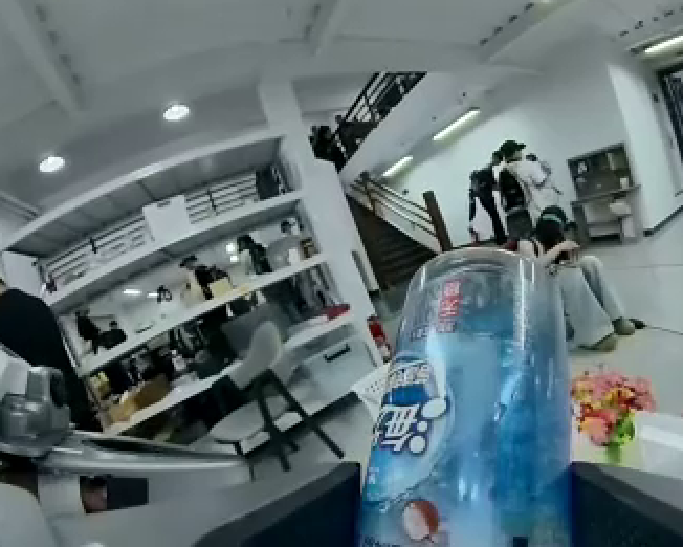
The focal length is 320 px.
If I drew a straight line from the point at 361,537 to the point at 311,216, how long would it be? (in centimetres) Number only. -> 242.2
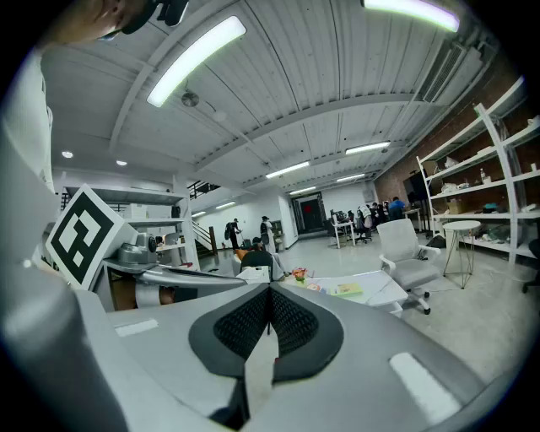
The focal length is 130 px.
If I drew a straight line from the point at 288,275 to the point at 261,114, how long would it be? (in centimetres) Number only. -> 302.4
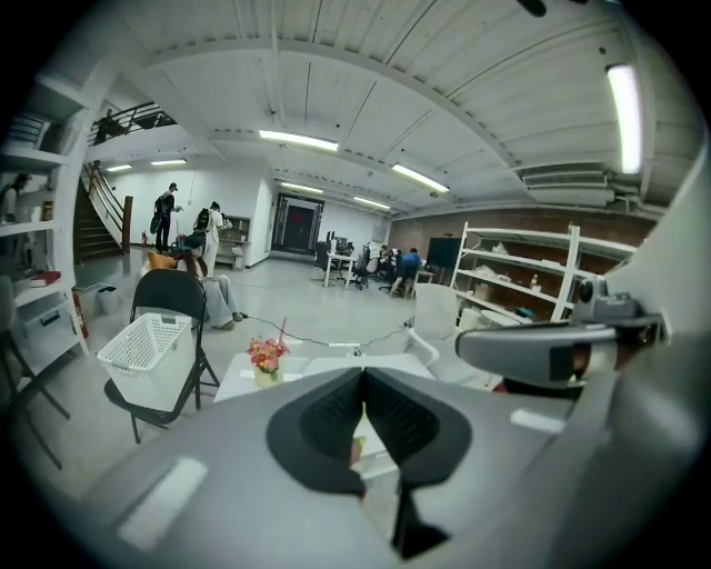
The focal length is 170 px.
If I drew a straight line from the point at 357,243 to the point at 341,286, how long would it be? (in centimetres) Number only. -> 214.2
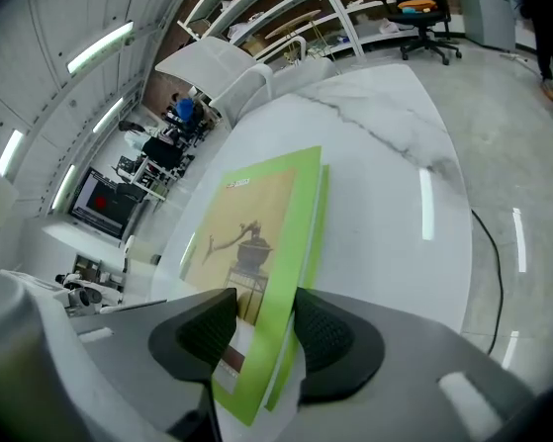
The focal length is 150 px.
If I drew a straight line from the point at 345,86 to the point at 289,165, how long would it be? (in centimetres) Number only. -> 25.8
